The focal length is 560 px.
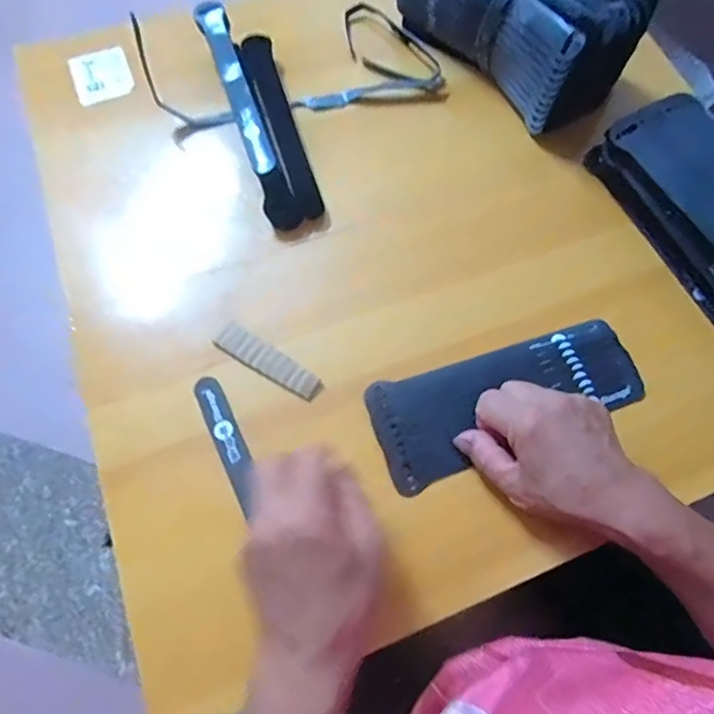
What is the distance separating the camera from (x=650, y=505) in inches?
12.81

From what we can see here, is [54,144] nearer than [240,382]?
No

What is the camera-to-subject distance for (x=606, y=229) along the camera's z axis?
18.61 inches

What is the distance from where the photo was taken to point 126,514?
38.7 centimetres

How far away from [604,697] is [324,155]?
0.436 metres

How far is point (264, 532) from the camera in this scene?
0.978 ft

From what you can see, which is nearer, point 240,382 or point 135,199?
point 240,382

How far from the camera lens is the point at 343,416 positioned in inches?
15.99

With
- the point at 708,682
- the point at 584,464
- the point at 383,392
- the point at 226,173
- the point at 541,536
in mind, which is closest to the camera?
the point at 708,682

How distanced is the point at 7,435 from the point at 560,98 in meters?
0.937

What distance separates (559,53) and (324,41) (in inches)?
9.34

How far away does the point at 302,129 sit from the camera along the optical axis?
1.643 ft

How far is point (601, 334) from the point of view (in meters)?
0.420

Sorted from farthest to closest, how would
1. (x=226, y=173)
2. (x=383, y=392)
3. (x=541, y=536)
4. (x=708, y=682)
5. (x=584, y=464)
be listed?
(x=226, y=173) > (x=383, y=392) > (x=541, y=536) > (x=584, y=464) > (x=708, y=682)

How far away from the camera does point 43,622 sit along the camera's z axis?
824 millimetres

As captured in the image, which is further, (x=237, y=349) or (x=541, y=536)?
(x=237, y=349)

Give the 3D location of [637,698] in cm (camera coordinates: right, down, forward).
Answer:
(13.1, 15.8, 25.7)

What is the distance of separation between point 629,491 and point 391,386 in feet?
0.564

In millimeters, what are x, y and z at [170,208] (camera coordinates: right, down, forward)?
(-151, -122, 471)

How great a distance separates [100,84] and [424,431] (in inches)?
17.13

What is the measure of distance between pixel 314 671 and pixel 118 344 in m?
0.269

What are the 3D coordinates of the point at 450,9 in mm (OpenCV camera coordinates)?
(86, -319, 503)

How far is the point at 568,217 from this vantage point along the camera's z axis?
48.5 cm
